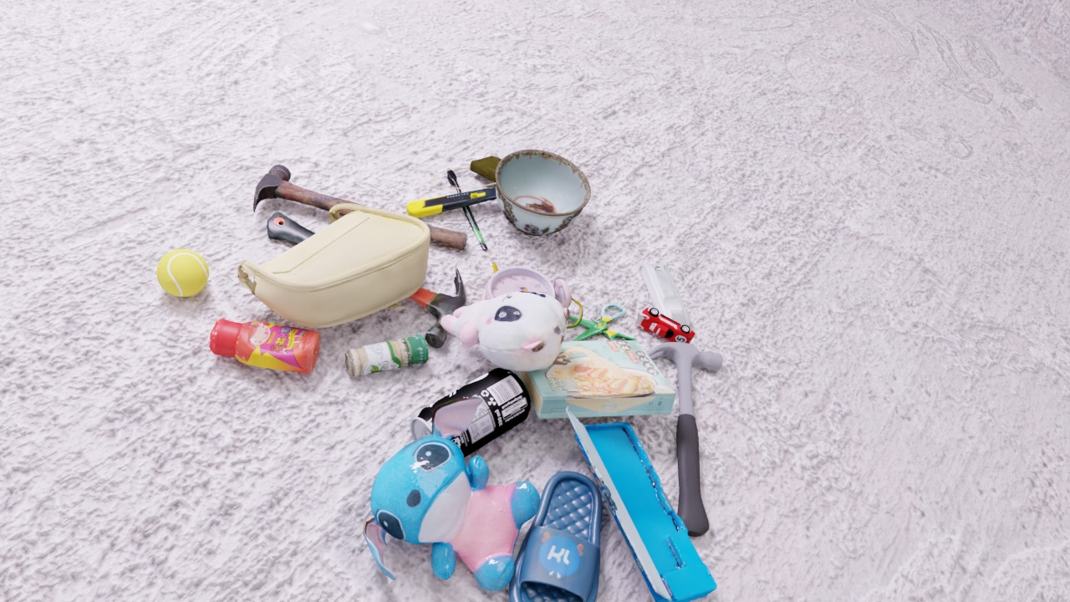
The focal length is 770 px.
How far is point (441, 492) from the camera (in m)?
0.844
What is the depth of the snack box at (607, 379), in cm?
107.4
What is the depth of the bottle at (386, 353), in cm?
104.7
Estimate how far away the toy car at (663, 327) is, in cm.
120.0
